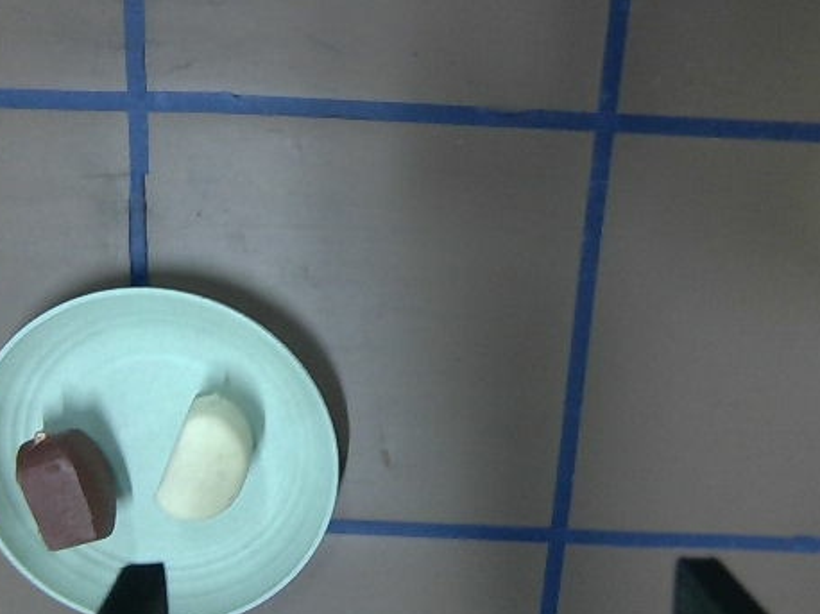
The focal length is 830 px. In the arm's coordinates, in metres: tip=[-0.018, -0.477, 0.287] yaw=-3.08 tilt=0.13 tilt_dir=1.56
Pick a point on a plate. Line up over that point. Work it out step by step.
Plate: at (131, 360)
Spot straight below the gripper: (378, 264)
Gap right in the image ≈ -0.135 m
Gap up in the image ≈ -0.052 m
Image right, in the arm's axes = (cos(yaw), sin(yaw)) = (cos(-3.08), sin(-3.08)) = (-0.998, -0.062)
Image up, in the arm's axes = (-sin(yaw), cos(yaw)) = (0.062, -0.998)
Move = gap right · image right + gap up · image up = -0.135 · (-0.998, -0.062) + (-0.052) · (0.062, -0.998) = (0.132, 0.060) m
Target = tip + move = (-0.018, -0.477) + (0.132, 0.060) = (0.114, -0.417) m
Distance to move = √(0.132² + 0.060²) = 0.145 m
Lined up before the move (within 0.02 m)? 0.145 ≥ 0.02, so no
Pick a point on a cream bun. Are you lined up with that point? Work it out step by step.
Cream bun: at (206, 455)
Spot straight below the gripper: (378, 264)
Gap right in the image ≈ -0.089 m
Gap up in the image ≈ -0.091 m
Image right, in the arm's axes = (cos(yaw), sin(yaw)) = (cos(-3.08), sin(-3.08)) = (-0.998, -0.062)
Image up, in the arm's axes = (-sin(yaw), cos(yaw)) = (0.062, -0.998)
Move = gap right · image right + gap up · image up = -0.089 · (-0.998, -0.062) + (-0.091) · (0.062, -0.998) = (0.083, 0.096) m
Target = tip + move = (-0.018, -0.477) + (0.083, 0.096) = (0.065, -0.381) m
Distance to move = √(0.083² + 0.096²) = 0.127 m
Lined up (within 0.02 m)? 0.127 ≥ 0.02, so no
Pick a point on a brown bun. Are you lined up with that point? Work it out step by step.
Brown bun: at (63, 491)
Spot straight below the gripper: (378, 264)
Gap right in the image ≈ -0.163 m
Gap up in the image ≈ -0.108 m
Image right, in the arm's axes = (cos(yaw), sin(yaw)) = (cos(-3.08), sin(-3.08)) = (-0.998, -0.062)
Image up, in the arm's axes = (-sin(yaw), cos(yaw)) = (0.062, -0.998)
Move = gap right · image right + gap up · image up = -0.163 · (-0.998, -0.062) + (-0.108) · (0.062, -0.998) = (0.156, 0.118) m
Target = tip + move = (-0.018, -0.477) + (0.156, 0.118) = (0.138, -0.359) m
Distance to move = √(0.156² + 0.118²) = 0.196 m
Lined up (within 0.02 m)? 0.196 ≥ 0.02, so no
